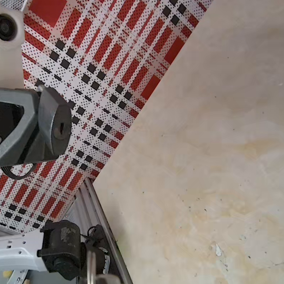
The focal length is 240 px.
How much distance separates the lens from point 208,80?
21.62 inches

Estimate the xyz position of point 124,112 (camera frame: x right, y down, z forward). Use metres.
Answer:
(-0.059, -0.084, 0.756)

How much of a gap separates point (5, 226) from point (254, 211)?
0.719m

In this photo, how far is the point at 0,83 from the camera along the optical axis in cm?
22.0

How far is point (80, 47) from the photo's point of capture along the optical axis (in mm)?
641

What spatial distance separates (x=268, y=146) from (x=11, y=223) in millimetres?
734

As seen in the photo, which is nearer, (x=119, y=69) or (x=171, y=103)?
(x=171, y=103)

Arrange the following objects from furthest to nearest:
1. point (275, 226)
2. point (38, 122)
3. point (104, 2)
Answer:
point (104, 2)
point (275, 226)
point (38, 122)

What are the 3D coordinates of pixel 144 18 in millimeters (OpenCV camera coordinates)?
(-1, -311, 690)

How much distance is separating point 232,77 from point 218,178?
19.1 centimetres

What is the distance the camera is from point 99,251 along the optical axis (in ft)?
1.564

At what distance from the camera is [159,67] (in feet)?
2.474

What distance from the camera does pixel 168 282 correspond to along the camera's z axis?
387mm

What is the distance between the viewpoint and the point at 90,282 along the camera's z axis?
83 millimetres

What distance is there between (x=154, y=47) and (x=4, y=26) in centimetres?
56.1

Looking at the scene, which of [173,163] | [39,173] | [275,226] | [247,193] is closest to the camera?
[275,226]

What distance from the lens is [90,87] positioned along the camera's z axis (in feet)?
2.252

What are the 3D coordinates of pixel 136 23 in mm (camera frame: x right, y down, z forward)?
(-22, -298, 686)

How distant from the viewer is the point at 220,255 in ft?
1.159

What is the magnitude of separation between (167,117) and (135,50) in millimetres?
232

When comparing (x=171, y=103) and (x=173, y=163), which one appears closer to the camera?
(x=173, y=163)

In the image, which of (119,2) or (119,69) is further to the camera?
(119,69)

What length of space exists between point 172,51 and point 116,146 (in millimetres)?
306
